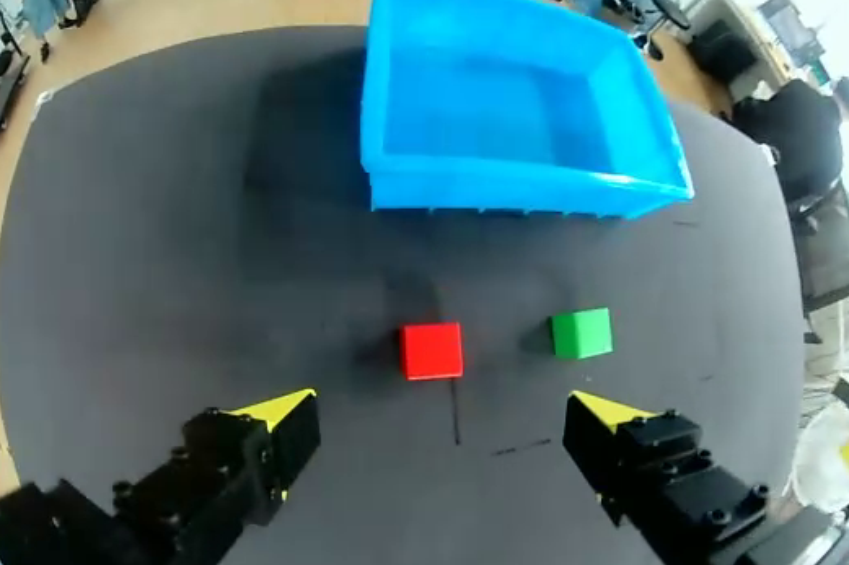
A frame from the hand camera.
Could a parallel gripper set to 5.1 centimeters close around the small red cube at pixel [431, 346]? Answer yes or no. Yes.
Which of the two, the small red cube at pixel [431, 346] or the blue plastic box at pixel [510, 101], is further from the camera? blue plastic box
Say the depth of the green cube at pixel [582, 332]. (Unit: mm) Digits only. 199
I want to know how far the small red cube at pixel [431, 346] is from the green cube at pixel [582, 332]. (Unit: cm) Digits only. 9.6
